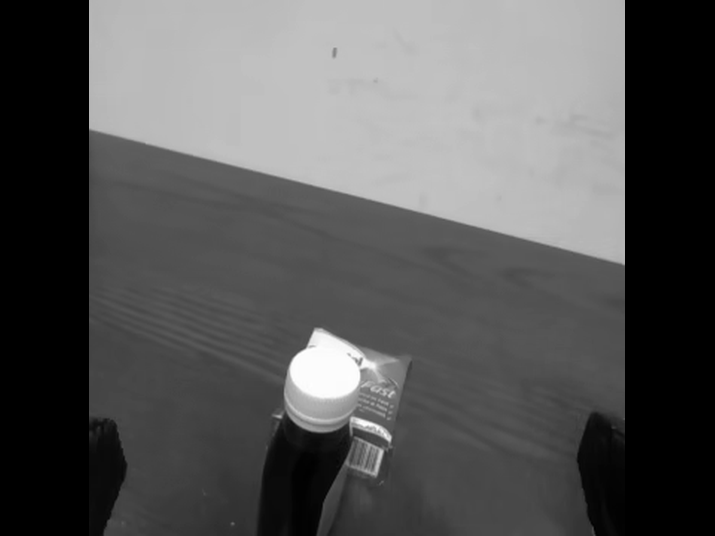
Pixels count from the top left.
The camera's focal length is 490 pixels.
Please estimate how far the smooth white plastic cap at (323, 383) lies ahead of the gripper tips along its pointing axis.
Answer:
The smooth white plastic cap at (323, 383) is 3.1 inches ahead.
